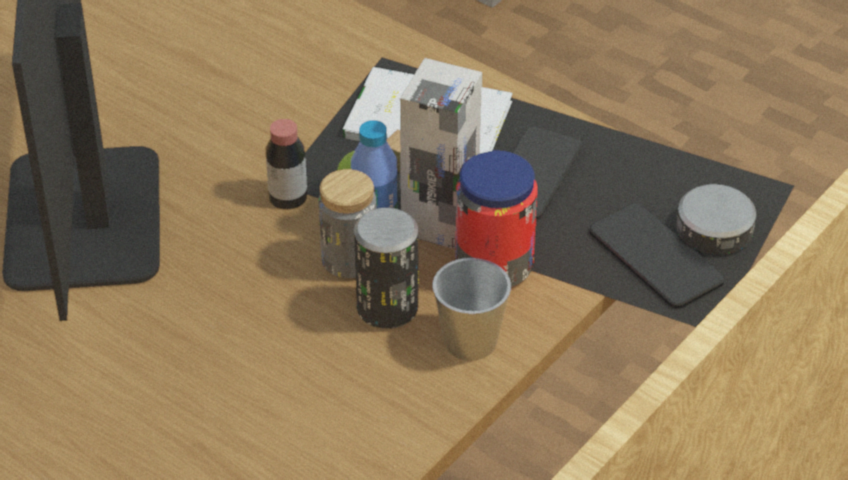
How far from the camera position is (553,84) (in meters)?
3.531

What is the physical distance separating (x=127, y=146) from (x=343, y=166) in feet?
0.880

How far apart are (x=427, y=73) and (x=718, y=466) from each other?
0.706 metres

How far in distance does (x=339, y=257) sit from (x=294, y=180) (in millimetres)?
127

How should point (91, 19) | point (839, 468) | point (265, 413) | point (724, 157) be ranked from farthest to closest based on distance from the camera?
point (724, 157) > point (91, 19) > point (265, 413) > point (839, 468)

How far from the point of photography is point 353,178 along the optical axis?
2.115 metres

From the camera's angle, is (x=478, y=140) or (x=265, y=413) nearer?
(x=265, y=413)

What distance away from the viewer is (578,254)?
219.3 cm

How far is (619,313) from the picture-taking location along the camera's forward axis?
10.261ft

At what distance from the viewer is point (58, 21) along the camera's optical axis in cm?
203.9

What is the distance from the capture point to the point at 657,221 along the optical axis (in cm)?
221.9

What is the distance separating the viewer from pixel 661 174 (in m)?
2.287

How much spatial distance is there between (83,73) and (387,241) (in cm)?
36.0

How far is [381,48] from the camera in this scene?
2454mm

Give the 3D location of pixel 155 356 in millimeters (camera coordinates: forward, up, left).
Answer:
(2084, -122, 281)

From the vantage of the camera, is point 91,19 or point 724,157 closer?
point 91,19

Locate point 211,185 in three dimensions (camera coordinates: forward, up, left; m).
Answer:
(2.274, 0.062, 0.243)
